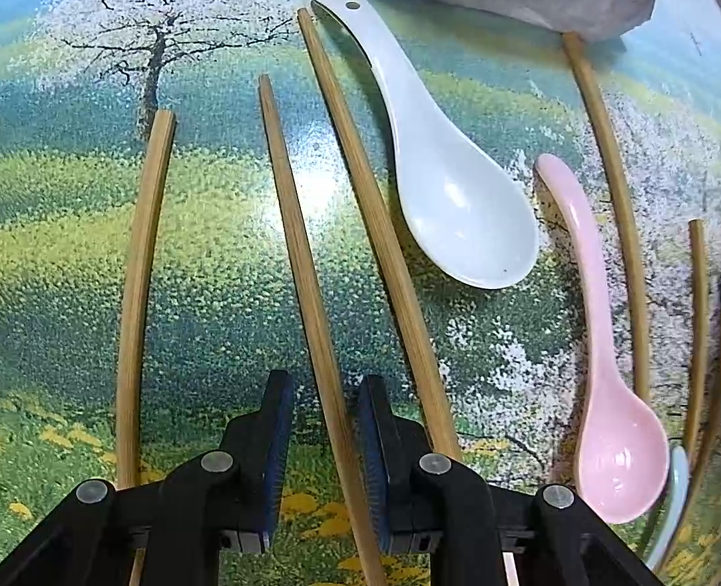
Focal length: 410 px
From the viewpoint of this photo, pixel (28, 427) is 12 cm away.
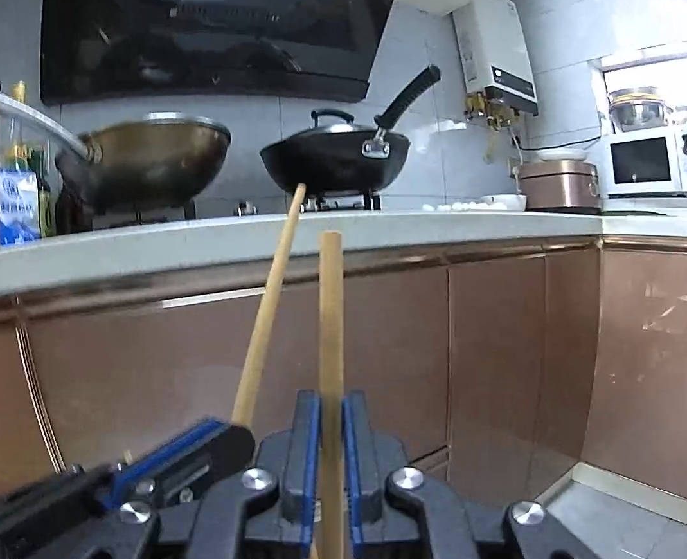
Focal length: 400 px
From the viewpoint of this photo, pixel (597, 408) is 91 cm away.
